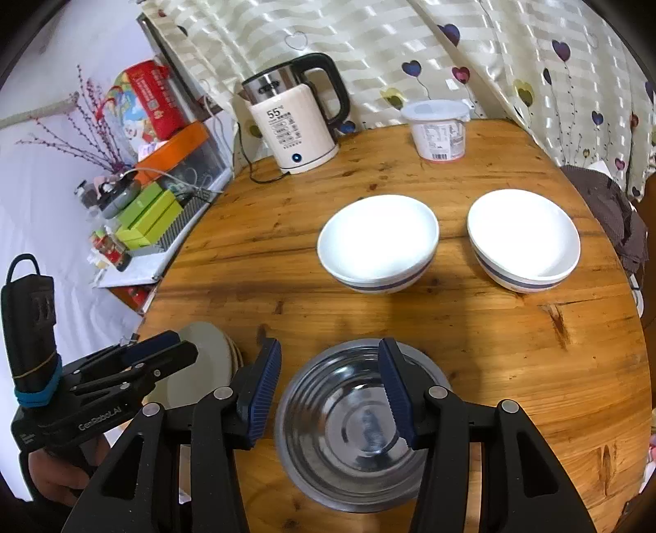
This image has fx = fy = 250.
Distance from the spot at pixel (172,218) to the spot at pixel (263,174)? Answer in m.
Roughly 0.285 m.

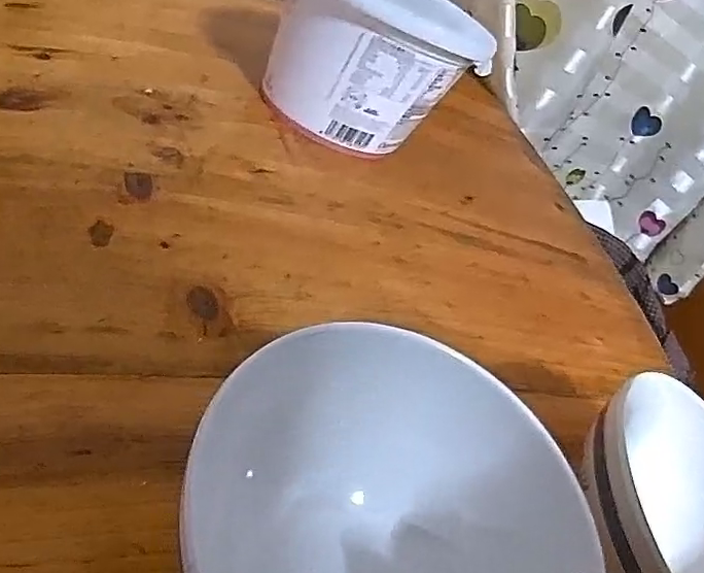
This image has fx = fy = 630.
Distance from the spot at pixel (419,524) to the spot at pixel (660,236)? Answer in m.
Roughly 0.880 m.

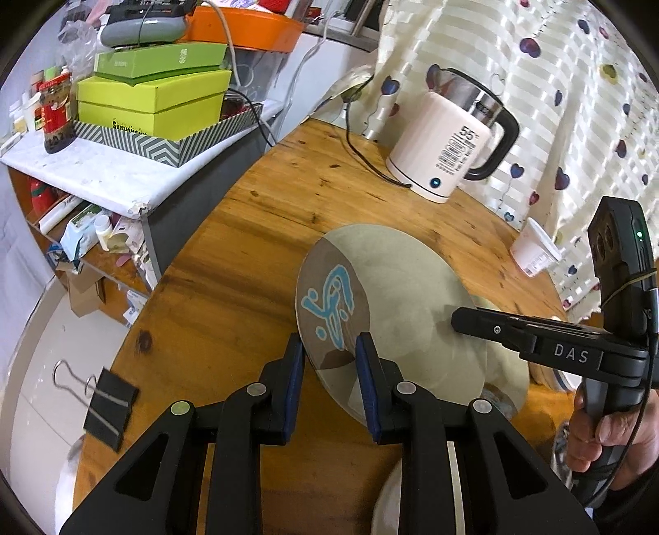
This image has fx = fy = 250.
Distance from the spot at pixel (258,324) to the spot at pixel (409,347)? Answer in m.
Roughly 0.106 m.

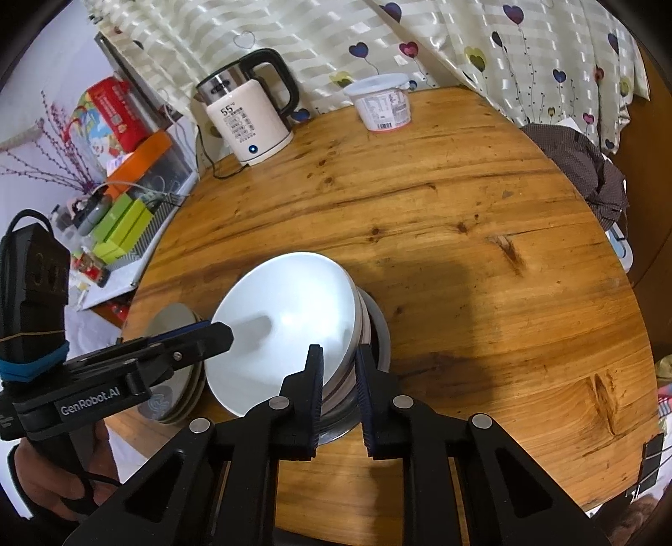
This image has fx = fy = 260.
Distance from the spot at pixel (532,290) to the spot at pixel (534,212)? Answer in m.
Roughly 0.096 m.

